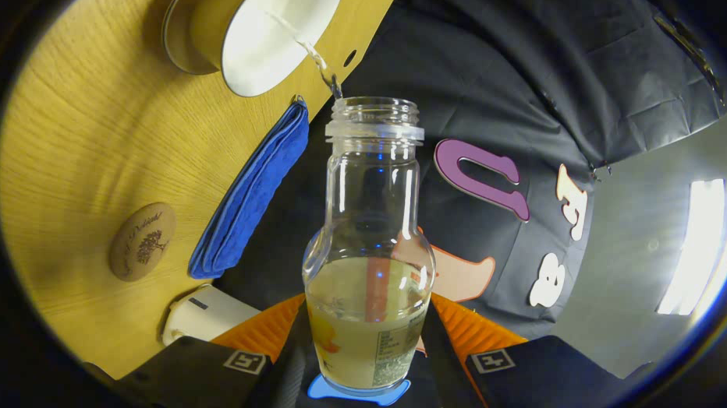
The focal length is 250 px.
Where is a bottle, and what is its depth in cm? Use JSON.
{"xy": [367, 257], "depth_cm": 9.4}
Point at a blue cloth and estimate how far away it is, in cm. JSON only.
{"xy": [239, 212], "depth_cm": 34.7}
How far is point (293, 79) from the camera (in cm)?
33.1
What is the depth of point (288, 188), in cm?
56.9
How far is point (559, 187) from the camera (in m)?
0.745
